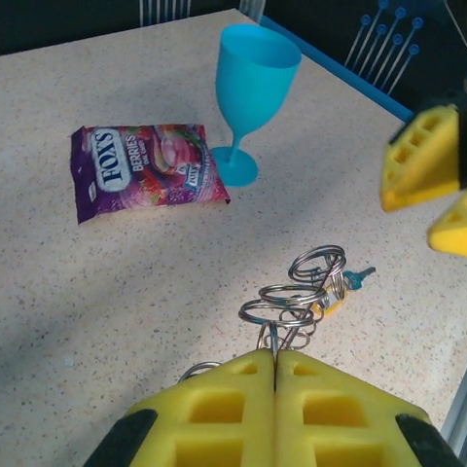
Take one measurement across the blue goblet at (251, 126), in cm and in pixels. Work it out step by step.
Physical span ~ 18.2 cm
Edges: (245, 185), (263, 27)
Span in pixels = sqrt((263 - 245)**2 + (185 - 27)**2) = 159 px
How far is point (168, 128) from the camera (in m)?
0.464
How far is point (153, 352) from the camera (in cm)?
33.1
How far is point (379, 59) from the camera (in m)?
0.734
